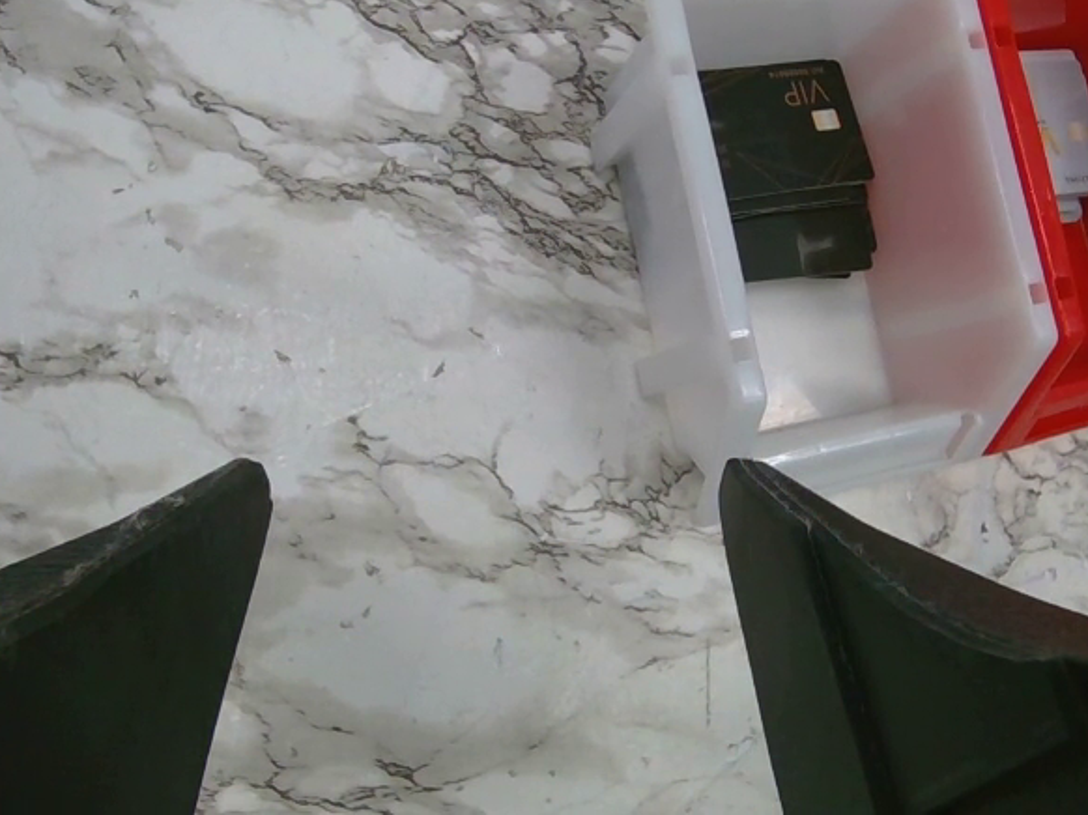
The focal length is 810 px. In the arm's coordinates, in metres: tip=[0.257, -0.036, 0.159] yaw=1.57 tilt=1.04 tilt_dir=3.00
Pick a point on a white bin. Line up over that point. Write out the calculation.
White bin: at (851, 380)
Spot straight below the gripper: (423, 490)
Gap right in the picture ~ 0.174 m
Gap up in the picture ~ 0.044 m
Picture right, in the arm's axes = (cos(yaw), sin(yaw)) = (cos(1.57), sin(1.57)) = (0.001, 1.000)
Picture up, in the arm's axes = (-sin(yaw), cos(yaw)) = (-1.000, 0.001)
Move = gap right * picture right + gap up * picture up = 0.174 * (0.001, 1.000) + 0.044 * (-1.000, 0.001) = (-0.044, 0.174) m
New position = tip + move = (0.257, -0.036) + (-0.044, 0.174) = (0.213, 0.138) m
Distance to move = sqrt((-0.044)**2 + 0.174**2) = 0.179 m
Lined up to begin with (within 0.02 m)? 0.179 >= 0.02, so no
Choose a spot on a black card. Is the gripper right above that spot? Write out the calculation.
Black card: at (778, 105)
Spot straight below the gripper: (423, 490)
Gap right in the picture ~ 0.134 m
Gap up in the picture ~ 0.149 m
Picture right, in the arm's axes = (cos(yaw), sin(yaw)) = (cos(1.57), sin(1.57)) = (0.001, 1.000)
Picture up, in the arm's axes = (-sin(yaw), cos(yaw)) = (-1.000, 0.001)
Move = gap right * picture right + gap up * picture up = 0.134 * (0.001, 1.000) + 0.149 * (-1.000, 0.001) = (-0.149, 0.134) m
New position = tip + move = (0.257, -0.036) + (-0.149, 0.134) = (0.108, 0.098) m
Distance to move = sqrt((-0.149)**2 + 0.134**2) = 0.200 m
Lined up (within 0.02 m)? 0.200 >= 0.02, so no
